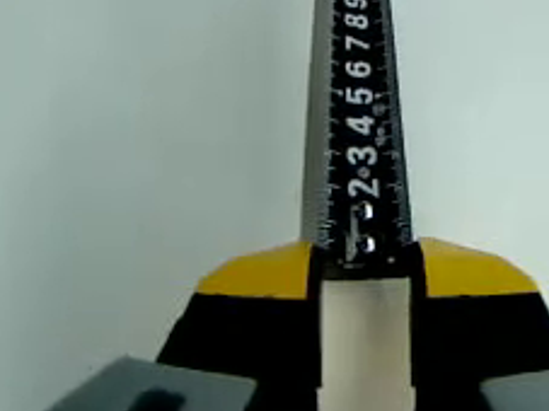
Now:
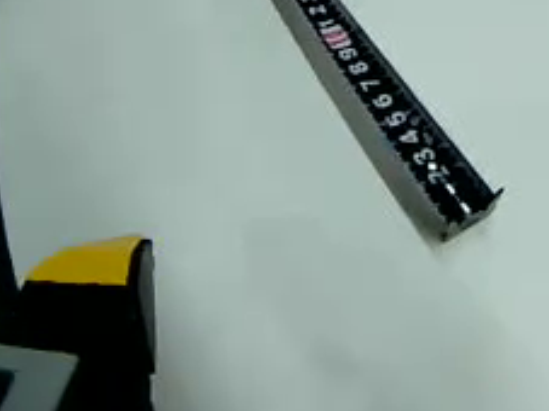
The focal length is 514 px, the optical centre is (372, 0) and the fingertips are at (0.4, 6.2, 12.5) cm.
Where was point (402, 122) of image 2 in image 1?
[364, 103]
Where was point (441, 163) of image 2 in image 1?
[376, 174]
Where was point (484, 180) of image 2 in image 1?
[410, 221]
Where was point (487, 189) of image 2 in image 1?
[408, 233]
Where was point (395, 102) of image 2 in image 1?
[371, 77]
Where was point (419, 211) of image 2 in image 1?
[310, 219]
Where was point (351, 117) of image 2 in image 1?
[316, 73]
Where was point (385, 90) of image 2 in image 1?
[369, 59]
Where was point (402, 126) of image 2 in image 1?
[360, 108]
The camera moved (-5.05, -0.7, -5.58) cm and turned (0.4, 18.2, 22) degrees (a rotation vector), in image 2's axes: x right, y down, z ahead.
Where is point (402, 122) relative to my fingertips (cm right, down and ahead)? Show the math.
Same point in image 1: (364, 103)
Lens distortion: small
Corrected for the turn = (364, 103) rotated by (-0.4, -18.2, -22) degrees = (241, 139)
Shift in x = 241 - 402 = -161 px
Pixels from centre = 241 - 372 = -131 px
Depth = (focal length × move right - pixels from centre × move ahead) / shift = (514 × (-5.05) - (-131) × (-5.58)) / (-161) = (-2595.7 - 730.98) / (-161) = -3326.68 / (-161) = 20.7 cm
Right of the camera = (x - centre x) × depth / focal length = (402 - 372) × 20.7 / 514 = 1.2 cm
Down from the camera = (y - centre y) × depth / focal length = (122 - 0) × 20.7 / 514 = 4.9 cm
From the fingertips = (right, down, depth) - fingertips = (1.2, 4.9, 20.7) - (0.4, 6.2, 12.5) = (0.8, -1.3, 8.2) cm
Between the fingers? no
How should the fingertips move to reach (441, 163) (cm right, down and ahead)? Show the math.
Same point in image 1: (376, 174)
Lens distortion: small
Corrected for the turn = (376, 174) rotated by (-0.4, -18.2, -22) degrees = (281, 200)
Shift in x = 281 - 441 = -160 px
Pixels from centre = 281 - 372 = -91 px
Depth = (focal length × move right - pixels from centre × move ahead) / shift = (514 × (-5.05) - (-91) × (-5.58)) / (-160) = (-2595.7 - 507.78) / (-160) = -3103.48 / (-160) = 19.4 cm
Right of the camera ≈ 2.7 cm
Down from the camera ≈ 6.4 cm
From the fingertips = (right, down, depth) - fingertips = (2.7, 6.4, 19.4) - (0.4, 6.2, 12.5) = (2.3, 0.2, 6.9) cm
Between the fingers? no
